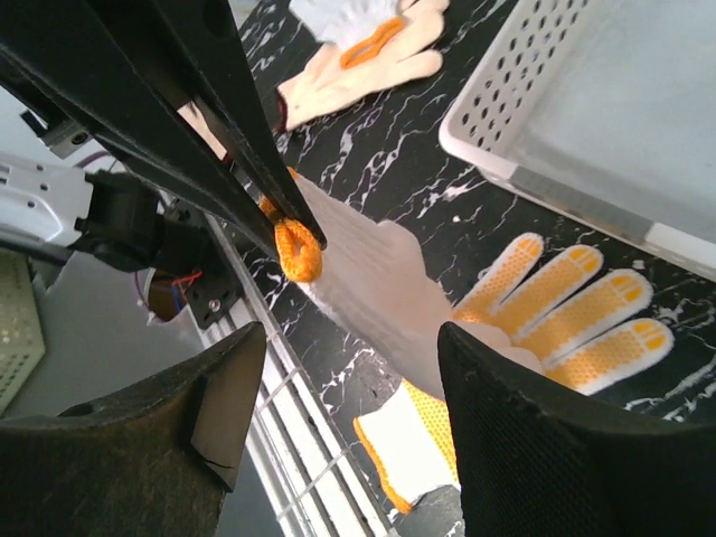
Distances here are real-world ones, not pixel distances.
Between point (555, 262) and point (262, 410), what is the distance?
298 mm

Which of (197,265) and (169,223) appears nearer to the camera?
(169,223)

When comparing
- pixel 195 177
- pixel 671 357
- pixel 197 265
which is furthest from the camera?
pixel 197 265

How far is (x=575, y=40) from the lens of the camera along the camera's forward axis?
0.344 meters

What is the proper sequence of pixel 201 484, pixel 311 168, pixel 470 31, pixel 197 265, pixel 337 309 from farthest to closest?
pixel 197 265 > pixel 311 168 > pixel 470 31 > pixel 337 309 > pixel 201 484

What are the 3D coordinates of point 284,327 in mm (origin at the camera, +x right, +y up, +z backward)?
(-74, -54, -440)

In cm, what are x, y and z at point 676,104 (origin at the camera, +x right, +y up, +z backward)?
(21.7, 11.6, -29.7)

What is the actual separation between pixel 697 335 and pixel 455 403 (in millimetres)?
226

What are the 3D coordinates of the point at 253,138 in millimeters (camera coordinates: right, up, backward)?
(-31, 40, -129)

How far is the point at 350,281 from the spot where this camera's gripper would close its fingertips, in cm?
2.3

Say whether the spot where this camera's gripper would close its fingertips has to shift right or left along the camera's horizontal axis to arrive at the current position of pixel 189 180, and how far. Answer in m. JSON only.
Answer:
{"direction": "left", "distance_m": 0.046}

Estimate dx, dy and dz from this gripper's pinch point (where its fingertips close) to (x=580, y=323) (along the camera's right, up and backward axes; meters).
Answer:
(0.151, -0.014, -0.144)

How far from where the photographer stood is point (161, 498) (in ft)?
0.233

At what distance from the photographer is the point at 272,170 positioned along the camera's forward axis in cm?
13.6

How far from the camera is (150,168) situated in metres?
0.159

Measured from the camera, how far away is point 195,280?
517 millimetres

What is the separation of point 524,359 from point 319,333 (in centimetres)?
19.1

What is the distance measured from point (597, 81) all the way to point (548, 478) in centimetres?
35.3

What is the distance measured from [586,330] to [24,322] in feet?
2.620

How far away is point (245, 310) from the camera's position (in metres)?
0.476

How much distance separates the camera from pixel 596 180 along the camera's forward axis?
0.313m

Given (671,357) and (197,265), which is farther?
(197,265)

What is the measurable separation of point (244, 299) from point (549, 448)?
17.49 inches

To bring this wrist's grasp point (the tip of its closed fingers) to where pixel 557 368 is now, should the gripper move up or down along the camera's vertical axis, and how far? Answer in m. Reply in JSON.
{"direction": "down", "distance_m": 0.044}

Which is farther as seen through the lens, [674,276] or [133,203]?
[133,203]

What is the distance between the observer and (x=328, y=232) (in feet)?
0.570

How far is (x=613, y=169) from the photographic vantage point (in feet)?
1.014
